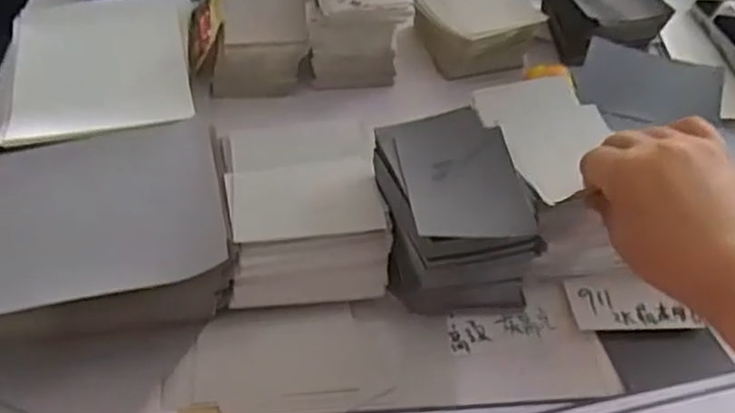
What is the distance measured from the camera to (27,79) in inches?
25.55

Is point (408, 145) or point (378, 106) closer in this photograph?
point (408, 145)

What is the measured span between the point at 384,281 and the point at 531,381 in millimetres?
121

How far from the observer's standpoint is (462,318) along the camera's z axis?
506 mm

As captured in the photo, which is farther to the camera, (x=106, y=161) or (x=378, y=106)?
(x=378, y=106)

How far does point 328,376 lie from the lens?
18.20 inches

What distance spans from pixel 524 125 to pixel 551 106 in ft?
0.116

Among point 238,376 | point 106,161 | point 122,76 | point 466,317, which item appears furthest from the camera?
point 122,76

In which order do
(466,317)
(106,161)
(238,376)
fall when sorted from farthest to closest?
1. (106,161)
2. (466,317)
3. (238,376)

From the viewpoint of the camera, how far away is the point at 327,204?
1.737 feet

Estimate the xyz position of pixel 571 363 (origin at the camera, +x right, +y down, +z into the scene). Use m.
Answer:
(0.139, 0.107, 0.481)

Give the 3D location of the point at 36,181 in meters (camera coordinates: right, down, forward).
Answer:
(-0.265, -0.020, 0.545)

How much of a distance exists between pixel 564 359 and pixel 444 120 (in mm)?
199

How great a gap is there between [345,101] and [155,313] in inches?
11.77

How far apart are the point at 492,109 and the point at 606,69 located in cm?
12.4

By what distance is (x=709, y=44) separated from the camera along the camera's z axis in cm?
77.8

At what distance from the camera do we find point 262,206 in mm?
521

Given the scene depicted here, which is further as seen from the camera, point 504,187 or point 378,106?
point 378,106

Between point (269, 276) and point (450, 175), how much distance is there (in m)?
0.148

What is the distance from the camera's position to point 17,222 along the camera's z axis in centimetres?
53.3

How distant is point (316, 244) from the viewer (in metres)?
0.505

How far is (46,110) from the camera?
619 millimetres

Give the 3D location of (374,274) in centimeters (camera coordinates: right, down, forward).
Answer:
(0.5, 4.9, 50.3)
